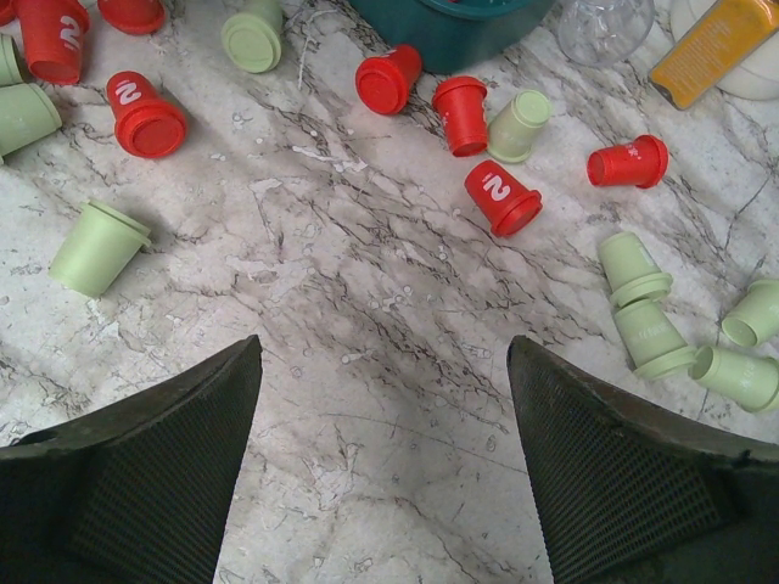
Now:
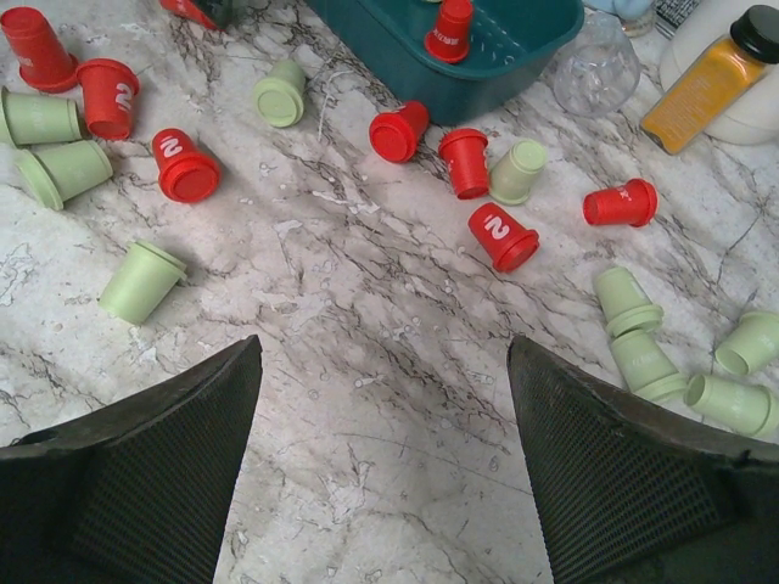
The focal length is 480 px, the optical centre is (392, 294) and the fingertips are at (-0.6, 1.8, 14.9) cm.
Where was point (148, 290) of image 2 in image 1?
[107, 259]
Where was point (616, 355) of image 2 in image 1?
[620, 327]
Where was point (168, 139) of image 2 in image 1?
[125, 83]
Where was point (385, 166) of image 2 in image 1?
[373, 118]
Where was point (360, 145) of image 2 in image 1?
[345, 95]
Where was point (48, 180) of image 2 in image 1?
out of view
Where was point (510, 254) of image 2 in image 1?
[511, 218]
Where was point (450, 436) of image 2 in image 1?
[445, 414]
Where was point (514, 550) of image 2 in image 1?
[511, 533]
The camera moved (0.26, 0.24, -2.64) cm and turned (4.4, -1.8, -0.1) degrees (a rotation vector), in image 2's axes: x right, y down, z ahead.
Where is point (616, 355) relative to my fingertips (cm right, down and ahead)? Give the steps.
Match in image 1: (620, 327)
Lens distortion: small
Without the rotation = (620, 327) rotated by (-4.4, 1.8, 0.1) degrees = (641, 366)
Parallax in x = 641 - 616 = 25 px
Pixels from centre = 641 - 392 = 249 px
Depth = (focal length * move right - pixels from centre * move ahead) / parallax = (480 * 0.26 - 249 * (-2.64)) / 25 = (124.8 - (-657.36)) / 25 = 782.16 / 25 = 31.3 cm
Right of the camera: about 14.8 cm
Down from the camera: about 4.0 cm
From the fingertips = (right, down, depth) - fingertips = (14.8, 4.0, 31.3) - (-0.6, 1.8, 14.9) = (15.4, 2.2, 16.4) cm
Between the fingers? no
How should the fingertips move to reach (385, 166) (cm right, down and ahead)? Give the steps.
Match in image 1: (373, 118)
Lens distortion: small
Without the rotation = (373, 118) rotated by (-4.4, 1.8, 0.1) degrees = (389, 159)
Parallax in y = 159 - 166 = -7 px, too small to triangulate
Depth by eye: about 35.1 cm
Right of the camera = (x - centre x) * depth / focal length = (385 - 392) * 35.1 / 480 = -0.5 cm
Down from the camera = (y - centre y) * depth / focal length = (166 - 294) * 35.1 / 480 = -9.4 cm
From the fingertips = (right, down, depth) - fingertips = (-0.5, -9.4, 35.1) - (-0.6, 1.8, 14.9) = (0.1, -11.2, 20.2) cm
Between the fingers? no
